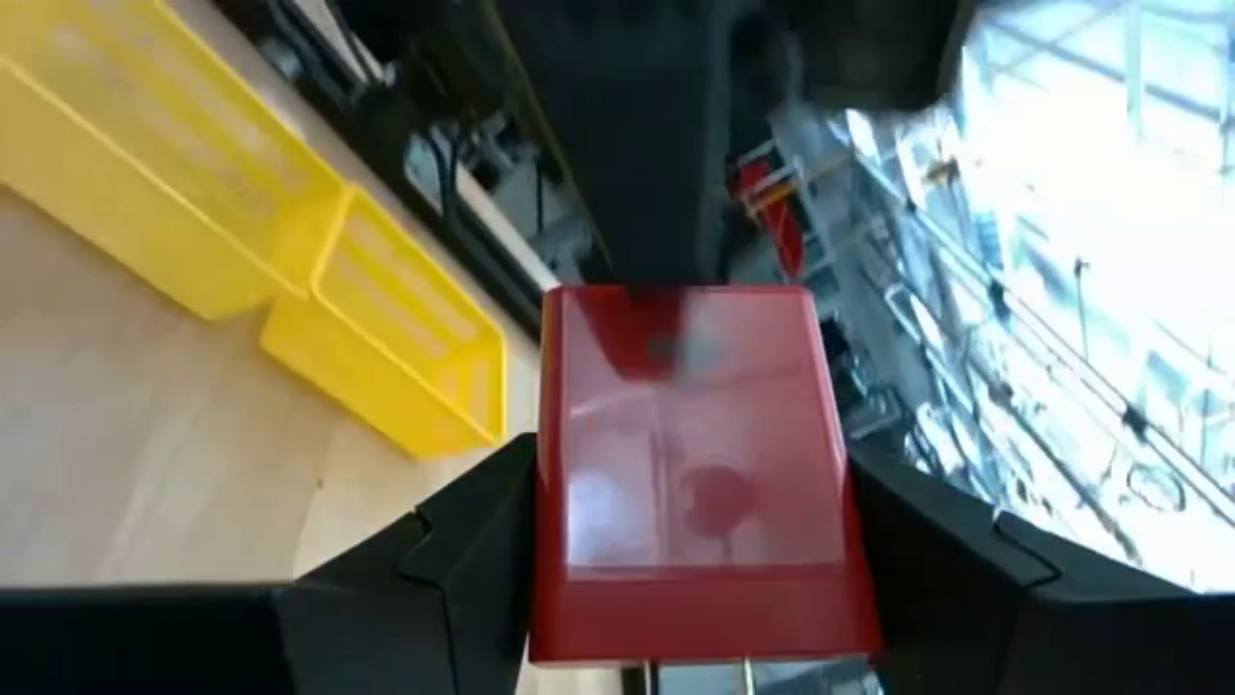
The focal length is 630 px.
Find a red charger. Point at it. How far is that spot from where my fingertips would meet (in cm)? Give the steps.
Where the fingertips would meet: pixel (682, 457), depth ≈ 10.9 cm
Red charger: pixel (701, 560), depth ≈ 7.8 cm
Forward = object depth - fingertip depth = 7.8 - 10.9 = -3.1 cm
Right of the fingertips ≈ -0.1 cm
Down from the fingertips ≈ 0.8 cm
Total distance = √(forward² + right² + down²) = √((-3.1)² + (-0.1)² + 0.8²) = 3.2 cm
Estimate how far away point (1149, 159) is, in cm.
307.9
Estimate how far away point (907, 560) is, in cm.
7.6
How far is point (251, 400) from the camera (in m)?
0.302
